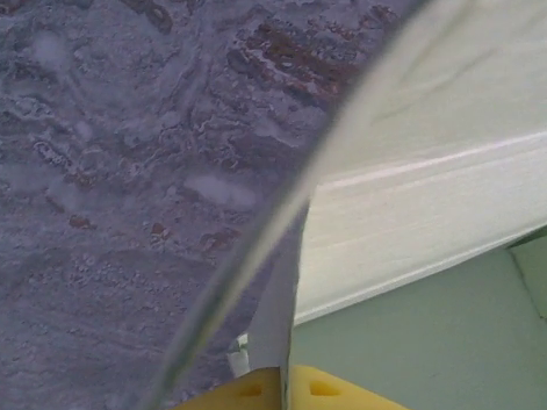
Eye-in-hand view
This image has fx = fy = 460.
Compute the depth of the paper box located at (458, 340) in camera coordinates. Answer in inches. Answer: 5.8
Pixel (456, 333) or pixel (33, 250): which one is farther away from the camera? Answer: pixel (33, 250)
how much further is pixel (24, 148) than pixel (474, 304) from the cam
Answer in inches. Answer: 2.3
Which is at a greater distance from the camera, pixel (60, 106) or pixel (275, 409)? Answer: pixel (60, 106)
